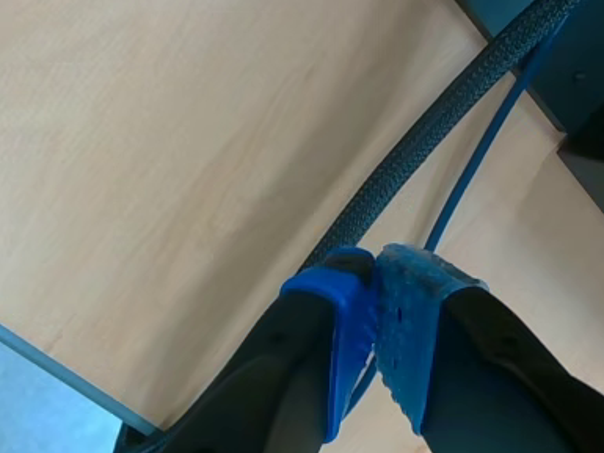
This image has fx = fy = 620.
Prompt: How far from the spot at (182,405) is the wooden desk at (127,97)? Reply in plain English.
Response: Measured in 3D, the distance from the wooden desk at (127,97) to the spot at (182,405) is 0.142 m.

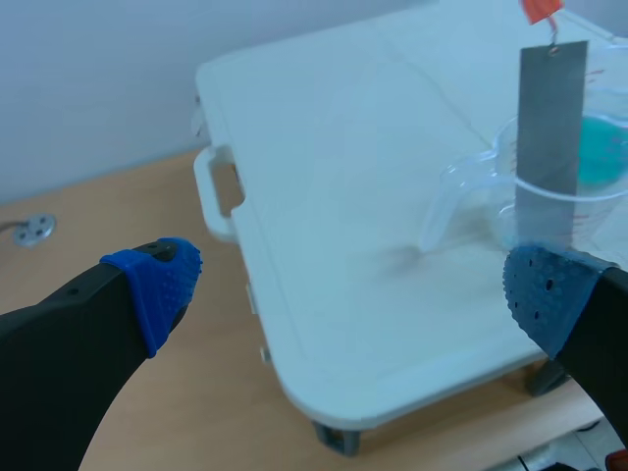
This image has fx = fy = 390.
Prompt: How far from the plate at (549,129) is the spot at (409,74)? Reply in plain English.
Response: Measured in 3D, the distance from the spot at (409,74) to the plate at (549,129) is 0.268 m.

